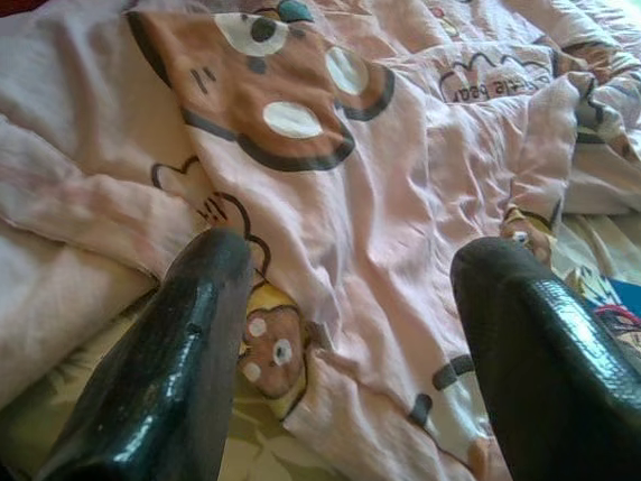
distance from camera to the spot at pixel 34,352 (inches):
9.6
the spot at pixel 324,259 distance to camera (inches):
11.0
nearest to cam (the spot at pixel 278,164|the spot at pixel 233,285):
spot at pixel 233,285
